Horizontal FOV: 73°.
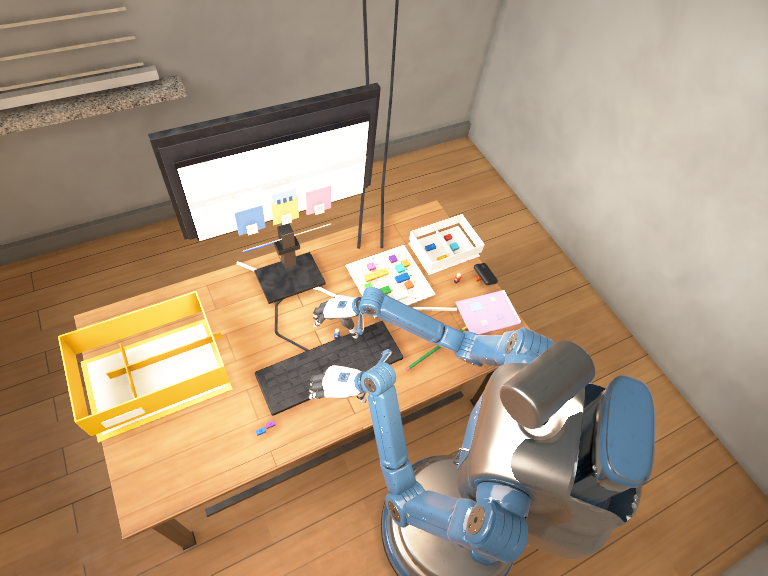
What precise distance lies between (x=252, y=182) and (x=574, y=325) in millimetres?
2247

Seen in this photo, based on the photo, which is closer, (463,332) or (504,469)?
(504,469)

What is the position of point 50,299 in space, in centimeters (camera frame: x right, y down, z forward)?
(-188.2, 6.5, 294.3)

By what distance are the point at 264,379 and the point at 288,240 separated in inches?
21.31

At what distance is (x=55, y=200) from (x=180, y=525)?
6.319 ft

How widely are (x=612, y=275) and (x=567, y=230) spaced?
42.4cm

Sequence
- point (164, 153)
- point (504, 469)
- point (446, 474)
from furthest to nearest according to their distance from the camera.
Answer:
point (446, 474) > point (164, 153) > point (504, 469)

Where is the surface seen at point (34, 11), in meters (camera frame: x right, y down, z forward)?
(-1.455, -1.151, 2.171)

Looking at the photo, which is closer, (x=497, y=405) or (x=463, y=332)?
(x=497, y=405)

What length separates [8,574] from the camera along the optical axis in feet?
7.243

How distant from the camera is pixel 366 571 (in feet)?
7.683

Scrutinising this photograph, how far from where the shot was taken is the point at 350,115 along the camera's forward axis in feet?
5.579

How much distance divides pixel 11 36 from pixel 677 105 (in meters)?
2.962

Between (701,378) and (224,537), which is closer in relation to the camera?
(224,537)

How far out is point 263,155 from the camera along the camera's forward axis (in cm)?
164.2

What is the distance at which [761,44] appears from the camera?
80.38 inches

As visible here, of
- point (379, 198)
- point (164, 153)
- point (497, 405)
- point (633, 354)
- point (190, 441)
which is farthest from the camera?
point (379, 198)

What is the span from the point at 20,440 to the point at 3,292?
91.8cm

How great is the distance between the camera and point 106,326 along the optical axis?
187.9 cm

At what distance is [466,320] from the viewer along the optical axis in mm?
2241

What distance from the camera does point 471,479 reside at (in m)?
1.312

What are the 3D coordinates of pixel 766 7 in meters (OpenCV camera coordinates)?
(1.456, -1.068, 1.985)

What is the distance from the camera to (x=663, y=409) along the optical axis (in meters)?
2.928
